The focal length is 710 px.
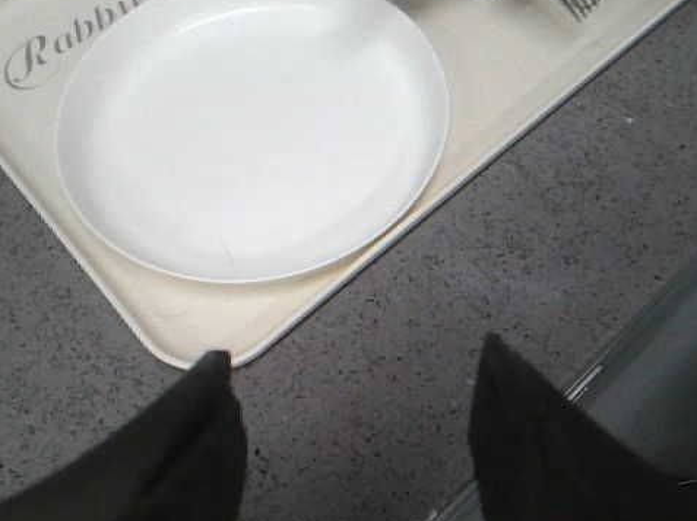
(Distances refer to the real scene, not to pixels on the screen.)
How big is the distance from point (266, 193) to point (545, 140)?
136 mm

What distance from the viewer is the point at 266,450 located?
0.28 metres

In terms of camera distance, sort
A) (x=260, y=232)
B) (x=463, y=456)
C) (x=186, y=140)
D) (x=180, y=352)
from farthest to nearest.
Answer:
(x=186, y=140) > (x=260, y=232) > (x=180, y=352) > (x=463, y=456)

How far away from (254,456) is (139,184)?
0.459 ft

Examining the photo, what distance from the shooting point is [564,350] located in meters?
0.29

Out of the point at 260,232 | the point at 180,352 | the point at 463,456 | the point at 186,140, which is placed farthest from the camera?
the point at 186,140

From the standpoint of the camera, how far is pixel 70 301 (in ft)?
1.04

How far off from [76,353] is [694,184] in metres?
0.28

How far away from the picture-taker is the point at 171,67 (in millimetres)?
371

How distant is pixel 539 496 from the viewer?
0.09 metres

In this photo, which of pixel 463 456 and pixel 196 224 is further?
pixel 196 224

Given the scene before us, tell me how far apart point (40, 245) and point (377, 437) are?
17.7 cm

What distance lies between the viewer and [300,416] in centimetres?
28.9

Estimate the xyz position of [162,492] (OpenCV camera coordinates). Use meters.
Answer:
(-0.020, 0.025, 0.081)

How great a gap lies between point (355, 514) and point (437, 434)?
0.04m

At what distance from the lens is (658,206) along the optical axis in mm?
322

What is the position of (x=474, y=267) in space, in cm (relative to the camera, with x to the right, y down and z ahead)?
(5.5, 0.3, 31.4)

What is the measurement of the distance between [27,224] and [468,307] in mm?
207

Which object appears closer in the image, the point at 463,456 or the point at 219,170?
the point at 463,456

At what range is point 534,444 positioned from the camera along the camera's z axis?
0.10 meters

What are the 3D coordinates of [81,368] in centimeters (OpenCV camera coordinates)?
(-11.1, 4.5, 30.4)

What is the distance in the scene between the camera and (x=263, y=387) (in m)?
0.29

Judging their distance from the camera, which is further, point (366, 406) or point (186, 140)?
point (186, 140)
